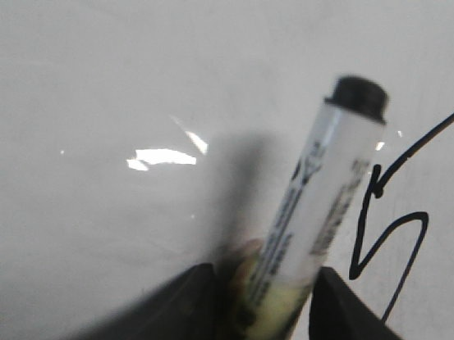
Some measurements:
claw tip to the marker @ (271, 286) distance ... 18 millimetres
